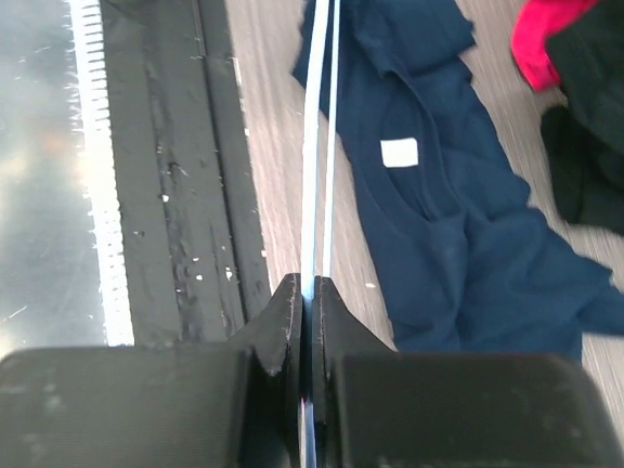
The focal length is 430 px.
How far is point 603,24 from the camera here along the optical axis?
0.293 metres

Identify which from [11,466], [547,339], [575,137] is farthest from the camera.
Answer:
[575,137]

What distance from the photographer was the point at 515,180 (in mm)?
378

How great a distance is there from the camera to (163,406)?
0.107ft

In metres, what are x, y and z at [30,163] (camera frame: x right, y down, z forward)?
(-0.280, -0.071, 0.423)

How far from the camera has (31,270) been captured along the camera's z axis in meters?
0.404

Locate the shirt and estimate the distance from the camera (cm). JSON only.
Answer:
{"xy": [446, 217], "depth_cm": 36.4}

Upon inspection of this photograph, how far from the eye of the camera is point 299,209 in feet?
1.404

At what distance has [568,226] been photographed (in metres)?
0.434

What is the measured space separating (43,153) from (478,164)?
1.385ft

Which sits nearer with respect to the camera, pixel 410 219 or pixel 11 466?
pixel 11 466

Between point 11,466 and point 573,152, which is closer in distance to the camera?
point 11,466

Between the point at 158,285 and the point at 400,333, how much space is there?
229 millimetres

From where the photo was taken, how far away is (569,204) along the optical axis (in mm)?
418

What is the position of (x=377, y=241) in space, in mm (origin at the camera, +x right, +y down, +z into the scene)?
(62, 7, 402)

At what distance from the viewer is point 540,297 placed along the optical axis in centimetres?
34.4

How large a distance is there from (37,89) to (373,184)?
1.177 feet

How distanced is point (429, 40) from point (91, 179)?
358 millimetres

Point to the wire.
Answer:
(313, 119)
